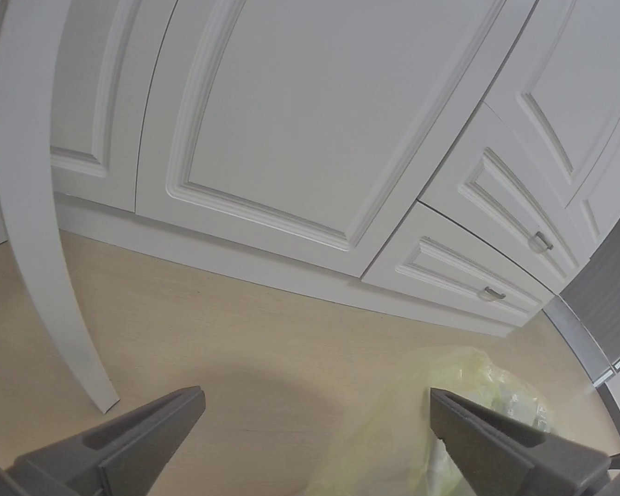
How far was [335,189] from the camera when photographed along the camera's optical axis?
343 mm

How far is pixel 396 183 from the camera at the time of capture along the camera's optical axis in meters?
0.344

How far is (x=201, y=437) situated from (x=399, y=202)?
0.416 metres

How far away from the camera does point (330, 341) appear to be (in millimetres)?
408

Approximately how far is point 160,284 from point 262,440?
0.915ft

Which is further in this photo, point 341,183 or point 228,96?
point 341,183

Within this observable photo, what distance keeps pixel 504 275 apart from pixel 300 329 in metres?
0.523

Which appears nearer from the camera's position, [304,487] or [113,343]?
[304,487]

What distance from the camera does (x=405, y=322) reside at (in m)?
0.554

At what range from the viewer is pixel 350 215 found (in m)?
0.370

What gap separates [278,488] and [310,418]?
0.334 ft

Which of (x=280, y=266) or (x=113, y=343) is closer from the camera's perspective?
(x=113, y=343)

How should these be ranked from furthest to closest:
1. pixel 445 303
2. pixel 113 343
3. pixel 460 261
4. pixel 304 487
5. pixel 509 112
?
1. pixel 445 303
2. pixel 460 261
3. pixel 509 112
4. pixel 113 343
5. pixel 304 487

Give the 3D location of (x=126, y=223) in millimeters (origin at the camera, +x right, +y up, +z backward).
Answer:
(-297, 46, -334)

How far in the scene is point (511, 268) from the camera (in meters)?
0.484

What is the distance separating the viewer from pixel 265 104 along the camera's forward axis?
267 mm

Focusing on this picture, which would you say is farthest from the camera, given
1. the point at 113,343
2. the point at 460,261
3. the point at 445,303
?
the point at 445,303

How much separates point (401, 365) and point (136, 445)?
1.584 ft

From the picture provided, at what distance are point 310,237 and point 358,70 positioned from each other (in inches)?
9.72

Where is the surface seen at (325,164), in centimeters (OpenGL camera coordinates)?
(2.0, 11.4, -32.1)

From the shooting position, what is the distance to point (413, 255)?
1.406 feet

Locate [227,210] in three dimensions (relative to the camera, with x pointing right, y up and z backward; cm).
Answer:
(-12.1, 5.6, -34.5)

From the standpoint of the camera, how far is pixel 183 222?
342 mm
